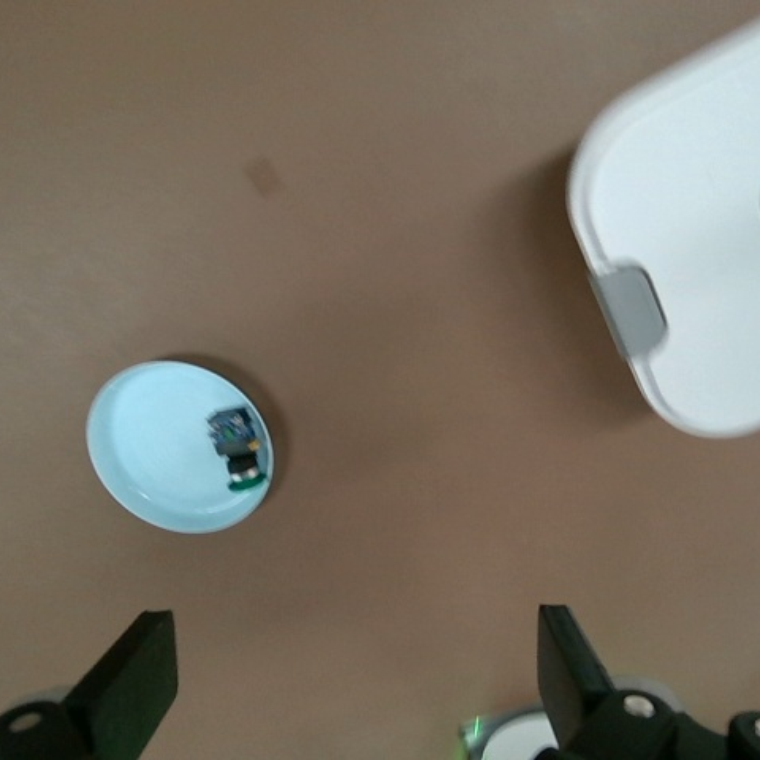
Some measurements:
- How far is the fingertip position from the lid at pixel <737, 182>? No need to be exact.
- 35 centimetres
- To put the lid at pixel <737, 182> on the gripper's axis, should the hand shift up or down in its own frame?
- up
